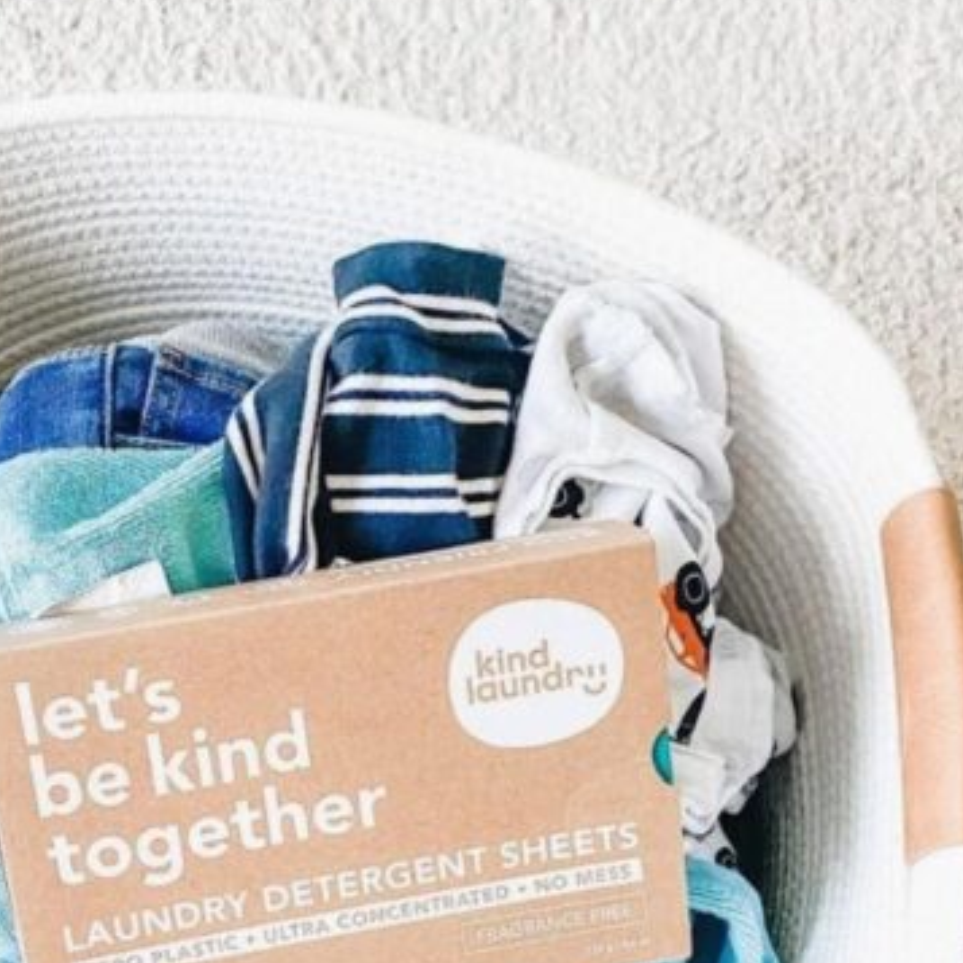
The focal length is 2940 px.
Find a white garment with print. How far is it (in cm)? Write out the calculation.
Location: (670, 486)
Opposite edges: (584, 287), (718, 853)
Apparent span = √((718 - 584)² + (853 - 287)²) = 582 px
Real span ≈ 19.3 cm
Distance from the camera = focal length × real span / apparent span = 2940 × 19.3 / 582 = 97.5 cm
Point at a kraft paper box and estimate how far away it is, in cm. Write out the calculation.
Location: (335, 794)
Opposite edges: (6, 864), (664, 724)
Apparent span = √((664 - 6)² + (864 - 724)²) = 673 px
Real span ≈ 20.2 cm
Distance from the camera = focal length × real span / apparent span = 2940 × 20.2 / 673 = 88.2 cm
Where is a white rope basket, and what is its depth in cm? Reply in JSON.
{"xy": [263, 249], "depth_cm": 103.1}
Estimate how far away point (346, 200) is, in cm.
99.7
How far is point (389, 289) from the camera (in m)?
0.96
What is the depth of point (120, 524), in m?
0.96
